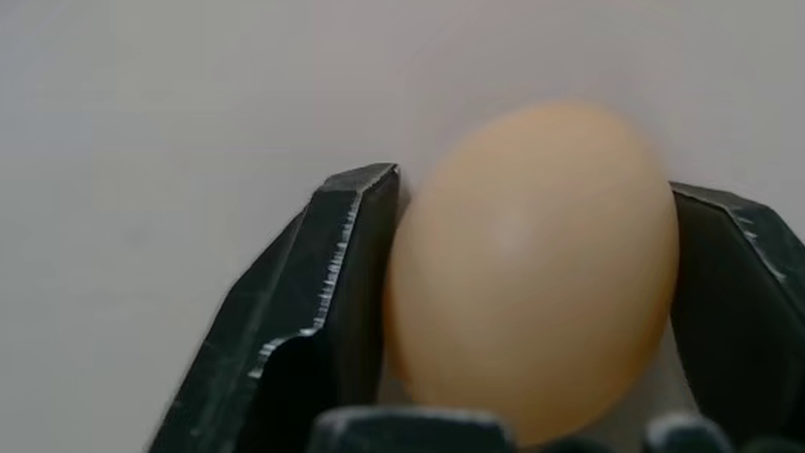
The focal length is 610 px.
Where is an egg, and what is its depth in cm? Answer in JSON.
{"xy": [532, 277], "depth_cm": 7.2}
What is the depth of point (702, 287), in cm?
8.0
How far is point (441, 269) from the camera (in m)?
0.08
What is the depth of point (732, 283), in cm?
7.3
